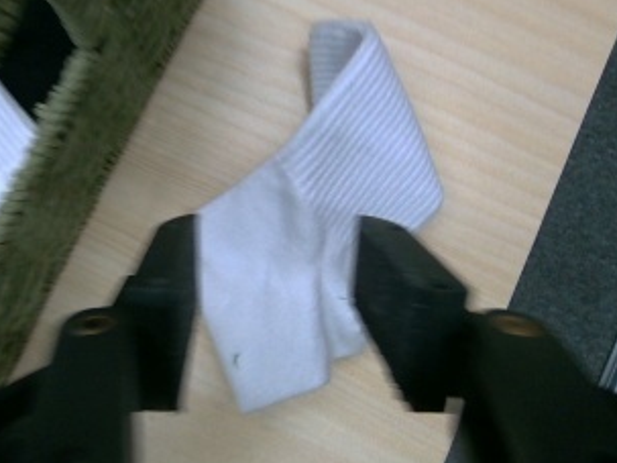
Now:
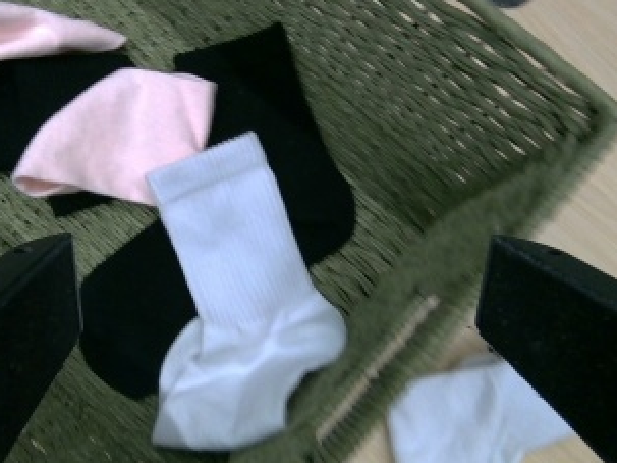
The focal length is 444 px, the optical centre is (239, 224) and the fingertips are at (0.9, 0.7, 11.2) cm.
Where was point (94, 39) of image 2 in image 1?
out of view
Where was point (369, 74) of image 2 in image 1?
out of view
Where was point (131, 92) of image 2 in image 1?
out of view
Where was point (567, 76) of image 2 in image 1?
out of view
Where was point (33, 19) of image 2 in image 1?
out of view
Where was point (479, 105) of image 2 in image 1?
out of view
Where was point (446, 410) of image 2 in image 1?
[248, 235]
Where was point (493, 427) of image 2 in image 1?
[307, 236]
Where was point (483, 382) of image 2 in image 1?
[279, 179]
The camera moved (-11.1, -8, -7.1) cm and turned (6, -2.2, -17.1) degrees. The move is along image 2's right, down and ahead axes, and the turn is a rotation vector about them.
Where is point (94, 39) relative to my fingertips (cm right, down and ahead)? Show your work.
Match in image 1: out of view, so can't triangulate
Depth by eye ≈ 26.5 cm
Right of the camera = (x − centre x) × depth / focal length = (94 − 239) × 26.5 / 444 = -8.7 cm
Down from the camera = (y − centre y) × depth / focal length = (39 − 224) × 26.5 / 444 = -11.0 cm
From the fingertips = (right, down, depth) − fingertips = (-8.7, -11.0, 26.5) − (0.9, 0.7, 11.2) = (-9.6, -11.7, 15.3) cm
Between the fingers? no
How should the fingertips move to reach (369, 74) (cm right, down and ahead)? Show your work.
Match in image 1: out of view, so can't triangulate
Depth by eye ≈ 25.1 cm
Right of the camera = (x − centre x) × depth / focal length = (369 − 239) × 25.1 / 444 = 7.3 cm
Down from the camera = (y − centre y) × depth / focal length = (74 − 224) × 25.1 / 444 = -8.5 cm
From the fingertips = (right, down, depth) − fingertips = (7.3, -8.5, 25.1) − (0.9, 0.7, 11.2) = (6.4, -9.2, 13.9) cm
Between the fingers? no
